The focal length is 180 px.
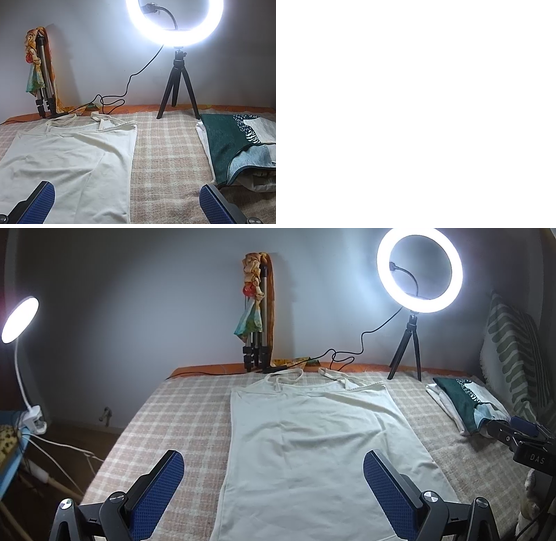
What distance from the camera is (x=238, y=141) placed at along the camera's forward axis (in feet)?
1.043

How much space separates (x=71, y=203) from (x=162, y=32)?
46.0 centimetres

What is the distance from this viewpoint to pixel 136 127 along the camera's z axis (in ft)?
1.564

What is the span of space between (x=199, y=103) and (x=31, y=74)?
0.606 meters

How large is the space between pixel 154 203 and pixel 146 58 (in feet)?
1.475

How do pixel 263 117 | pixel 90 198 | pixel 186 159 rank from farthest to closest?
pixel 263 117 > pixel 186 159 > pixel 90 198

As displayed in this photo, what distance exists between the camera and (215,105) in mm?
622

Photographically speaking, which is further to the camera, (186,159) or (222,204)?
(186,159)

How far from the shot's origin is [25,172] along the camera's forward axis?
0.318 metres

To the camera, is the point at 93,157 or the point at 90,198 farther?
the point at 93,157

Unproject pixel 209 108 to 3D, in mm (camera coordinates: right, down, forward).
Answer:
(259, -17, 599)

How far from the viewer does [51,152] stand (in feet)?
1.269

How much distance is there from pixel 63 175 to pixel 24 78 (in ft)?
1.652

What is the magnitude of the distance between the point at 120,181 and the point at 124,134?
6.66 inches

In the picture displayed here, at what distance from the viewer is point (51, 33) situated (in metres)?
0.530

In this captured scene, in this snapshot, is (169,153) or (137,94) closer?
(169,153)

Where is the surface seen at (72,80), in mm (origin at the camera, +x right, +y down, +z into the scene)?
(-237, -120, 607)

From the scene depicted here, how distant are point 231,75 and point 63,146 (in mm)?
600

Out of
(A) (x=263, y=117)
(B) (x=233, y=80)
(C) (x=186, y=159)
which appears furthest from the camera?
(B) (x=233, y=80)

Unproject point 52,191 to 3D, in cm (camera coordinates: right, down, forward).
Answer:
(-5.5, 5.1, 9.5)

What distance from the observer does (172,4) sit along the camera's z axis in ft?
1.504

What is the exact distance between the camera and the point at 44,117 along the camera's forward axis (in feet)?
1.962

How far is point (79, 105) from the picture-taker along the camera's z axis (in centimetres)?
64.9
